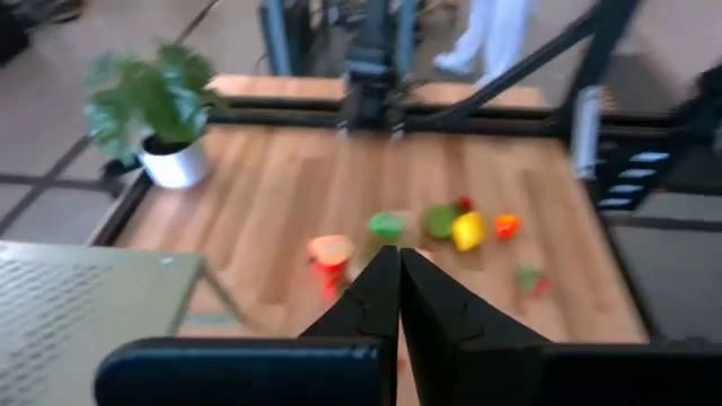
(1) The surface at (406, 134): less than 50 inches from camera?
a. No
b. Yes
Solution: b. Yes
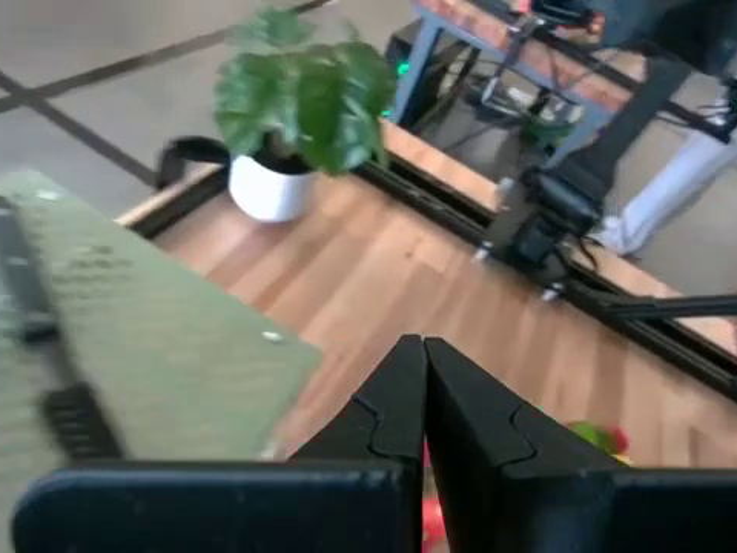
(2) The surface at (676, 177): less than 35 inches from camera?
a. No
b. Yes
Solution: a. No
